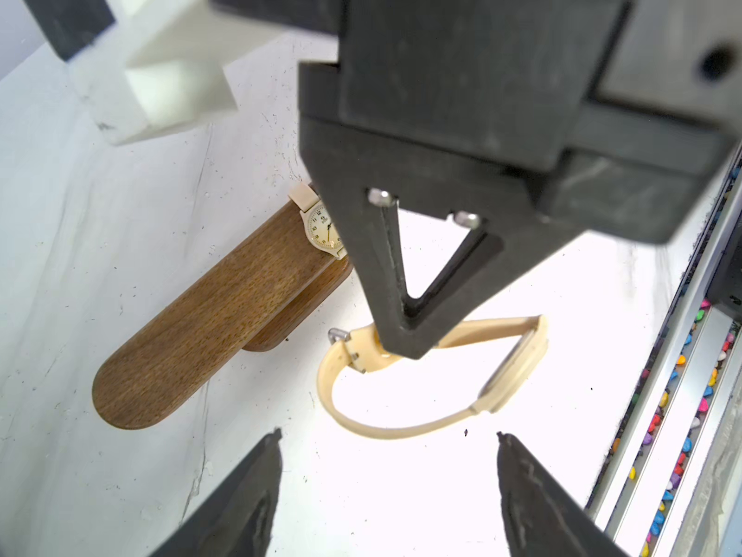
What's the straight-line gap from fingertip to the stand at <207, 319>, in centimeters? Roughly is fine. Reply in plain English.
16 cm away.
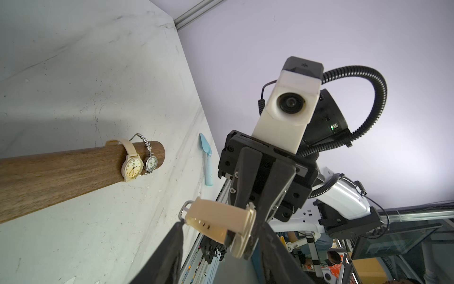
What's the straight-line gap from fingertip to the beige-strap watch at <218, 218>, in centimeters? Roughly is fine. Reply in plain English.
1 cm away.
